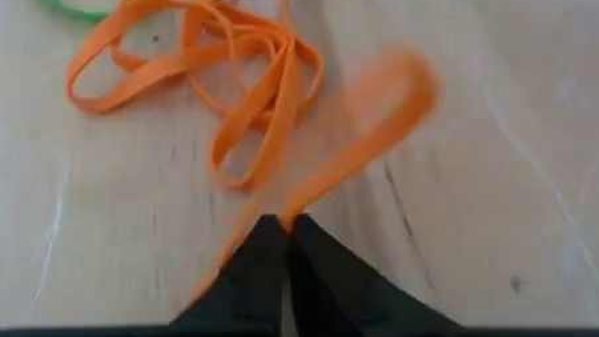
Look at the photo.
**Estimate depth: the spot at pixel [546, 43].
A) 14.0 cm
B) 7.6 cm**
A

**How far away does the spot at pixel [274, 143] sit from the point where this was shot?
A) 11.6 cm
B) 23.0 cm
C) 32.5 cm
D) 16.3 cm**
A

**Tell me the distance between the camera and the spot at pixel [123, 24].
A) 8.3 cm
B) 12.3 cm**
B

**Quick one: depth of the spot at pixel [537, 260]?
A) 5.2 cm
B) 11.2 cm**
B

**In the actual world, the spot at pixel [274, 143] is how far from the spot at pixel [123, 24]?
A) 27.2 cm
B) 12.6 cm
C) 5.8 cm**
C

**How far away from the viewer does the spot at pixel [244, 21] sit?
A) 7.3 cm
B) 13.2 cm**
B

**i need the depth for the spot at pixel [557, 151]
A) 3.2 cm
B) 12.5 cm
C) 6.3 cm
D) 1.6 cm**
B

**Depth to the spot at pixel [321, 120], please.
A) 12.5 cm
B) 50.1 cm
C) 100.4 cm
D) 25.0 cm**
A

